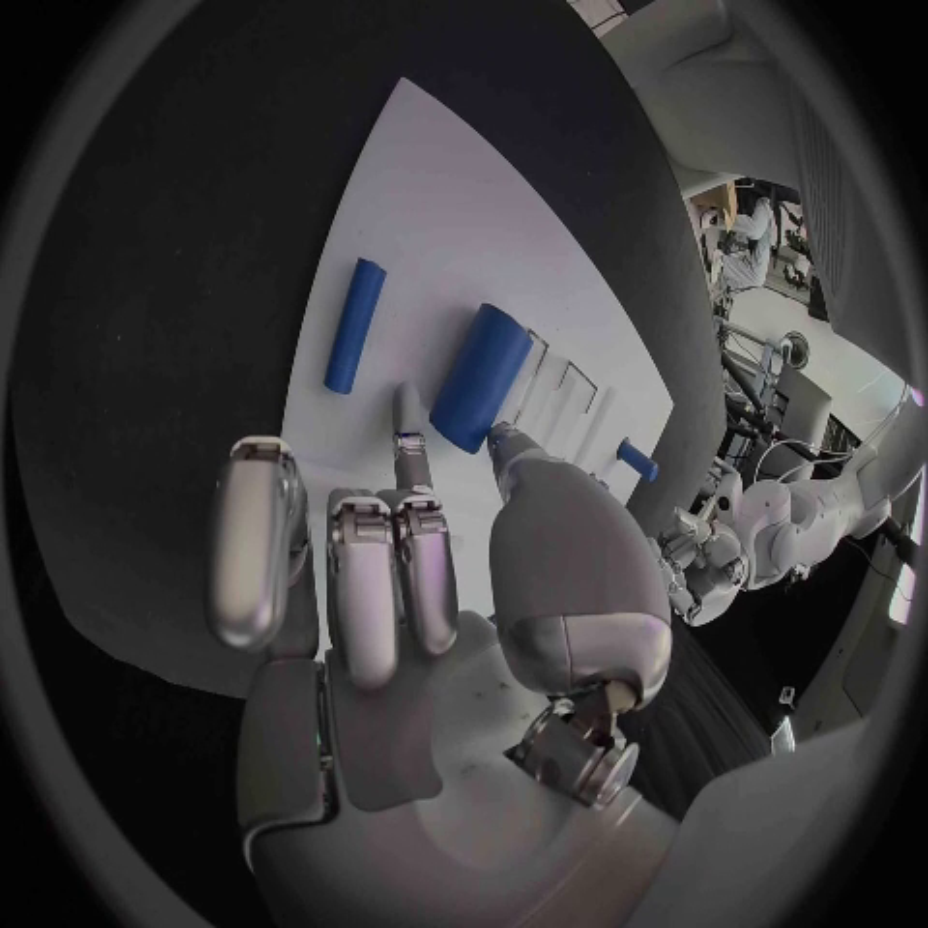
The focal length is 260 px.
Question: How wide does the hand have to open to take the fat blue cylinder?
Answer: 1.2 in

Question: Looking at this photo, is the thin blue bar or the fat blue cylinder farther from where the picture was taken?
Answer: The fat blue cylinder

